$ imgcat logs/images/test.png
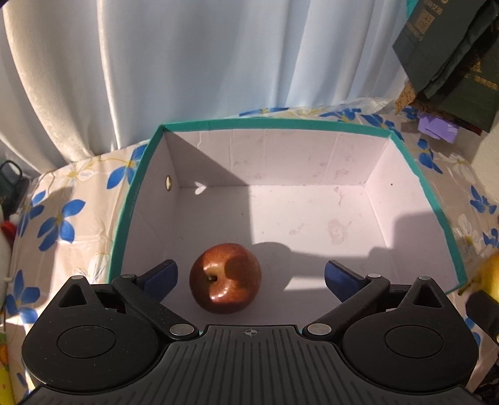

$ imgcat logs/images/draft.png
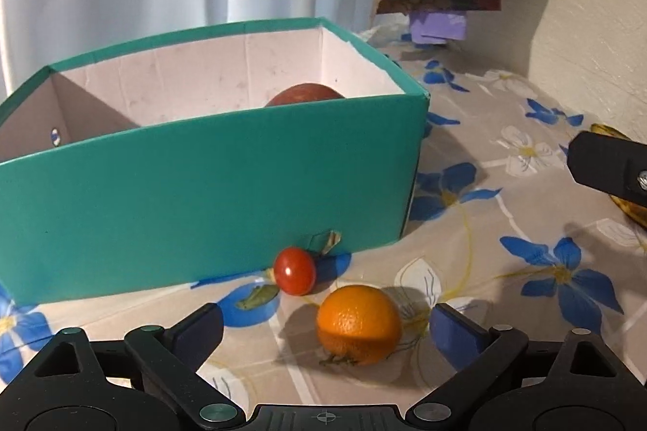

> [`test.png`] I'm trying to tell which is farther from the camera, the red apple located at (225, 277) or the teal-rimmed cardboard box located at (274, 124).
That's the teal-rimmed cardboard box.
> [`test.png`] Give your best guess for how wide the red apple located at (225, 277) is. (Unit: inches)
About 2.6 inches across.
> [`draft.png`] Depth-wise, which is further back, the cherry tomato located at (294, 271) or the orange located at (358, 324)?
The cherry tomato, it's more distant.
